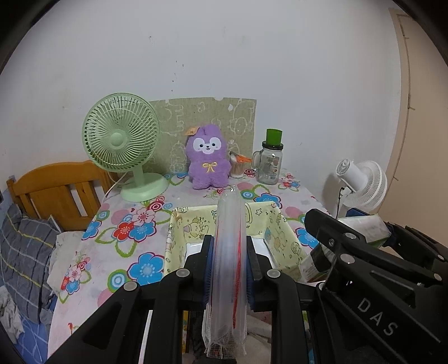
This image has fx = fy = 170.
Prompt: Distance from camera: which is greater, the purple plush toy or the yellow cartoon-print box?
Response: the purple plush toy

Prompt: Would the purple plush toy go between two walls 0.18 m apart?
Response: yes

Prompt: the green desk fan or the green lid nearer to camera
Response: the green desk fan

